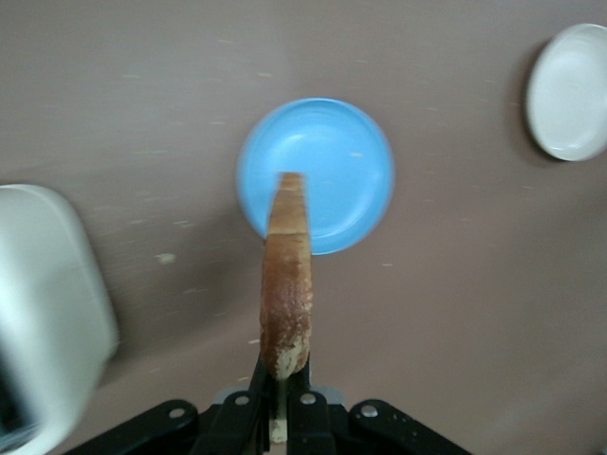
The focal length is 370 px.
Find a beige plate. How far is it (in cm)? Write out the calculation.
Position in the image: (570, 89)
Opposite edges: (565, 28), (565, 160)
Size in the image = 160 − 28 = 132 px
Actual size ≈ 19.6 cm
Distance = focal length × actual size / size in the image = 370 × 19.6 / 132 = 54.9 cm
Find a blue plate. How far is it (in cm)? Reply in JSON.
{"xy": [315, 174], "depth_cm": 48.4}
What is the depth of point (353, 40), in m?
0.468
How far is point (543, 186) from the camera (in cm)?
61.4
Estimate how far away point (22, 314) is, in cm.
27.9
